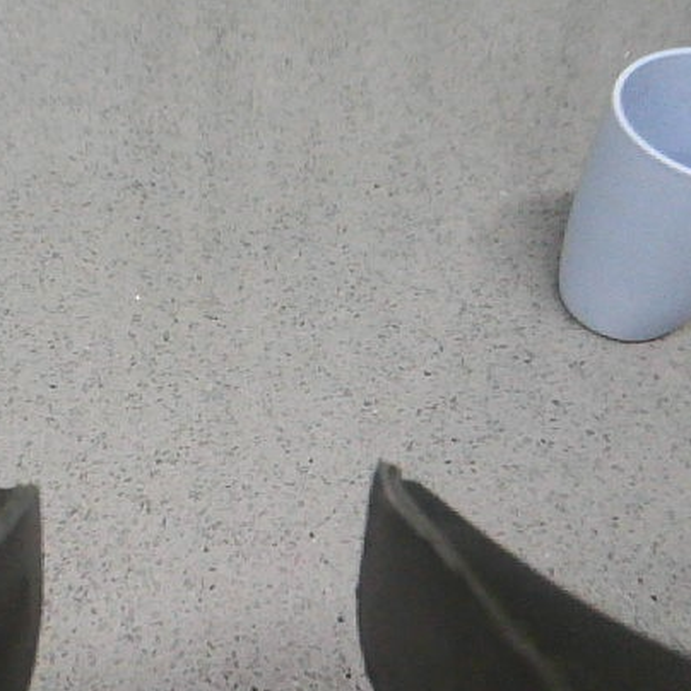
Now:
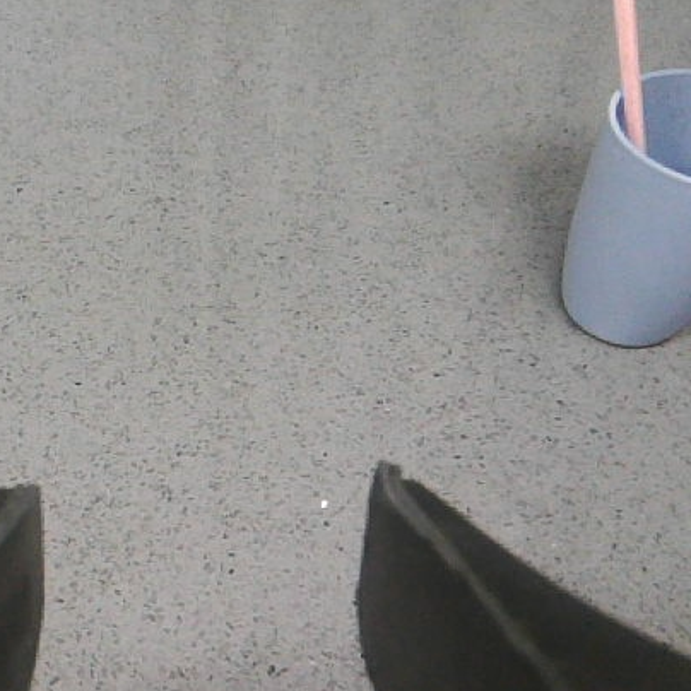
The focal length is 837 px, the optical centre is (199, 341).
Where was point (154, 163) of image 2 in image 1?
[133, 144]
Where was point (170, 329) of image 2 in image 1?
[149, 326]
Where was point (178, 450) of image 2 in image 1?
[158, 457]
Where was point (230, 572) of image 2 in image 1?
[210, 587]
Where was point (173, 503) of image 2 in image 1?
[152, 515]
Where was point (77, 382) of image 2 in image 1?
[52, 384]
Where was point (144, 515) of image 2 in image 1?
[121, 528]
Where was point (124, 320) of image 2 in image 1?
[100, 317]
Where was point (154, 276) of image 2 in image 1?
[133, 268]
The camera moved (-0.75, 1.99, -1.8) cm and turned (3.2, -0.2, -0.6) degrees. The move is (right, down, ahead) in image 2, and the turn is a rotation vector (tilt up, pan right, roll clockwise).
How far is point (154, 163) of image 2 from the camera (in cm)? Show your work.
In image 1: (133, 144)
Lens distortion: small
Corrected for the turn = (133, 144) rotated by (-3.2, 0.2, 0.6) degrees = (138, 192)
Disparity in y = 192 - 163 = 29 px
Pixels from centre = 192 - 341 = -149 px
Depth = (focal length · move down - pixels from centre · move ahead) / disparity = (837 · 1.99 - (-149) · (-1.8)) / 29 = (1665.63 - 268.2) / 29 = 1397.43 / 29 = 48.2 cm
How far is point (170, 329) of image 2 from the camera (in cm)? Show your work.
In image 1: (149, 326)
Lens distortion: small
Corrected for the turn = (149, 326) rotated by (-3.2, 0.2, 0.6) degrees = (152, 372)
Disparity in y = 372 - 329 = 43 px
Pixels from centre = 372 - 341 = 31 px
Depth = (focal length · move down - pixels from centre · move ahead) / disparity = (837 · 1.99 - 31 · (-1.8)) / 43 = (1665.63 - (-55.8)) / 43 = 1721.43 / 43 = 40.0 cm
